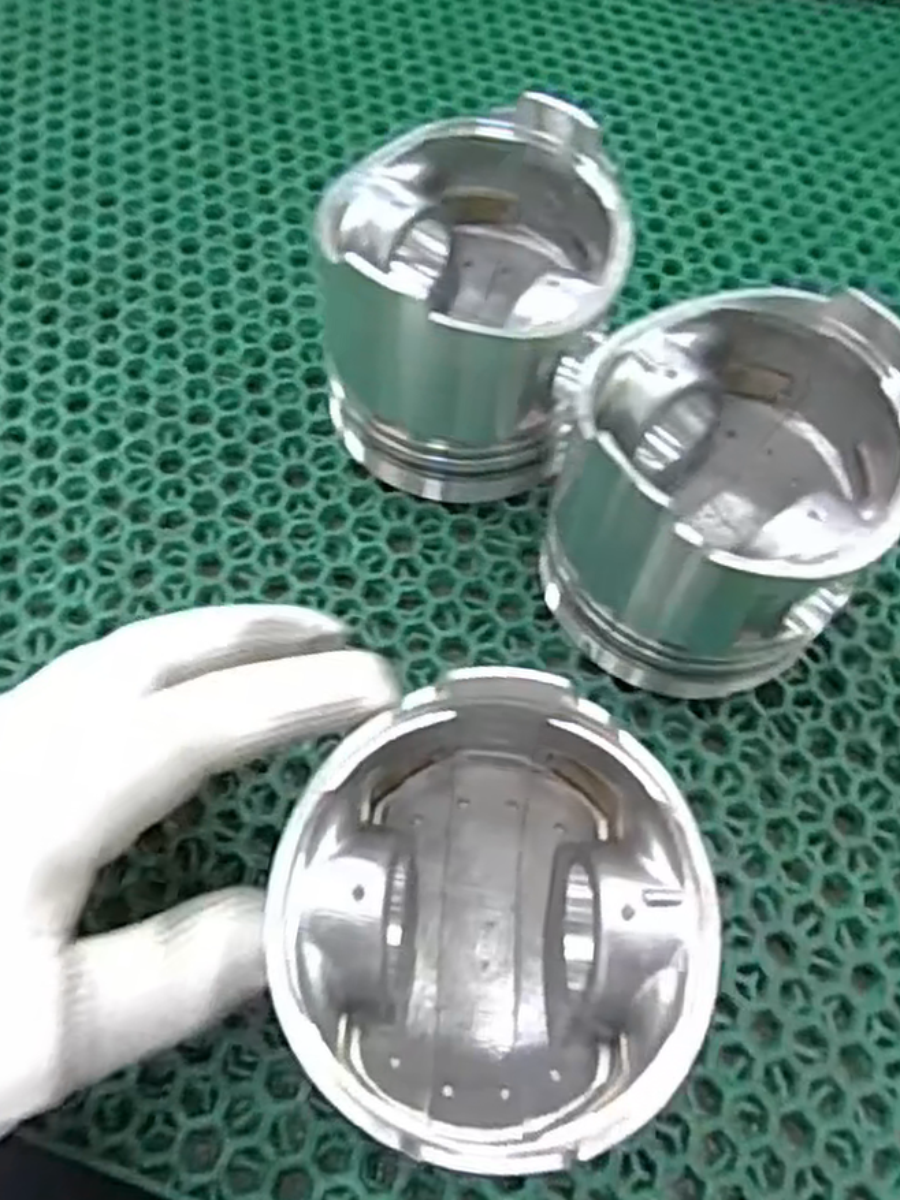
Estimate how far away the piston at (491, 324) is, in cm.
31.1
